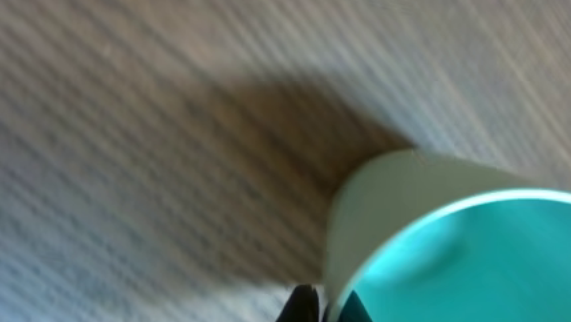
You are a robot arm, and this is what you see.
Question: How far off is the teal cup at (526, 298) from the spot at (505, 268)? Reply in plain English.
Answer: In the real scene, the spot at (505, 268) and the teal cup at (526, 298) are separated by 13 millimetres, point to point.

